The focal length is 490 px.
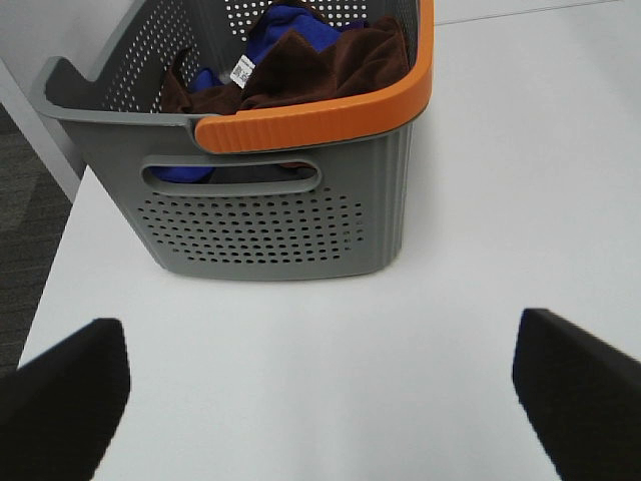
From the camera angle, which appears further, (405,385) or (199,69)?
(199,69)

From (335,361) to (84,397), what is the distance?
29.9cm

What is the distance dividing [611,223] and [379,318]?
227 millimetres

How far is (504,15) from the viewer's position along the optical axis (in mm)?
693

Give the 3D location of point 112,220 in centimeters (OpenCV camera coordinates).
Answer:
(-21.0, 0.2, 50.8)

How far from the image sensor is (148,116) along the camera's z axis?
29.3cm

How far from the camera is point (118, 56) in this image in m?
0.431

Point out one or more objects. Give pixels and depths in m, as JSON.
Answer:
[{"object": "grey basket", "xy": [271, 225], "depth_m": 0.368}, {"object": "blue cloth", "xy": [321, 24], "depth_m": 0.588}, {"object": "towel", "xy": [341, 75], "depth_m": 0.487}]

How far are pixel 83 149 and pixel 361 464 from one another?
28.0cm

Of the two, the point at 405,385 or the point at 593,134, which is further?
the point at 593,134

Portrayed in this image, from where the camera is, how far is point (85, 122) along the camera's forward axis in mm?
301

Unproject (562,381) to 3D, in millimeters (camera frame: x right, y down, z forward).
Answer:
(49, 33, 101)

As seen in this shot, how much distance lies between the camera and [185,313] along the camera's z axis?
0.426 meters

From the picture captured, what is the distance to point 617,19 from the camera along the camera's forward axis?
657mm

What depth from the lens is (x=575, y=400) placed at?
0.097 meters

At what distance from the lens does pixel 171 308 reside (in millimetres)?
431

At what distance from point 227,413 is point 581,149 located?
0.419 m

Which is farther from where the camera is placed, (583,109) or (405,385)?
(583,109)
